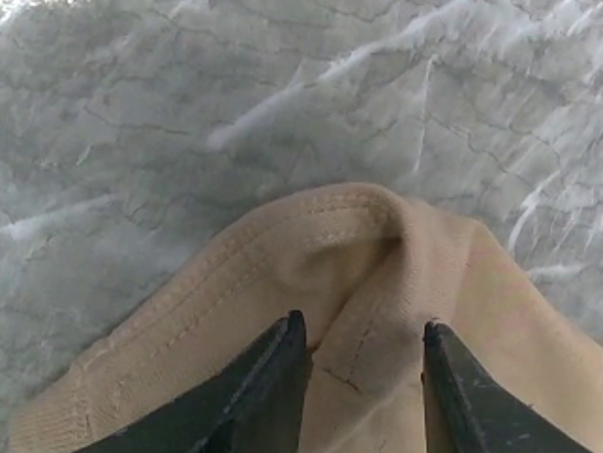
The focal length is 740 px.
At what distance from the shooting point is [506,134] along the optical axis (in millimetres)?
185

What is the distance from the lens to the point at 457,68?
17.7 cm

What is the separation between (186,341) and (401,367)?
53 millimetres

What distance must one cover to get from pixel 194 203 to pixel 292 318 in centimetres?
3.8

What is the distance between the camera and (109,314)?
16.4cm

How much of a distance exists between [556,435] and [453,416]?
1.4cm

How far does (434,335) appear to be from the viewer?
131 mm

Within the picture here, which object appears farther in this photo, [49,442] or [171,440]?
[49,442]

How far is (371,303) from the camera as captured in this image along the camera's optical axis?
17.6cm

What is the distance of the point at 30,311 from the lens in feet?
0.52

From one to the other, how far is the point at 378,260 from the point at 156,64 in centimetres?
6.6

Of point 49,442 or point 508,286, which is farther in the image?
point 508,286

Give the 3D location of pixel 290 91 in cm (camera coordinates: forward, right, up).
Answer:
(16.6, -0.2, 3.0)

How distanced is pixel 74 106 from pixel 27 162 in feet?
0.05

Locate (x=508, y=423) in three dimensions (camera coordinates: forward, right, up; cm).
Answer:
(8.9, 2.6, -2.5)

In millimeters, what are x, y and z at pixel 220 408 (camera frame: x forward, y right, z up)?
(96, -10, -24)

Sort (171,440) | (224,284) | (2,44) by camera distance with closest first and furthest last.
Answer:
1. (171,440)
2. (2,44)
3. (224,284)

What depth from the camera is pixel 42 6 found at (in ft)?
0.49

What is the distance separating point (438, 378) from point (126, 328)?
80 millimetres

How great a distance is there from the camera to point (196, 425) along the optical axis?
9.1 centimetres

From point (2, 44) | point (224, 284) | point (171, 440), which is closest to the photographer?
point (171, 440)

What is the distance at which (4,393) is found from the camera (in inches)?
6.32

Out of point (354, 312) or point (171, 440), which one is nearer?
point (171, 440)
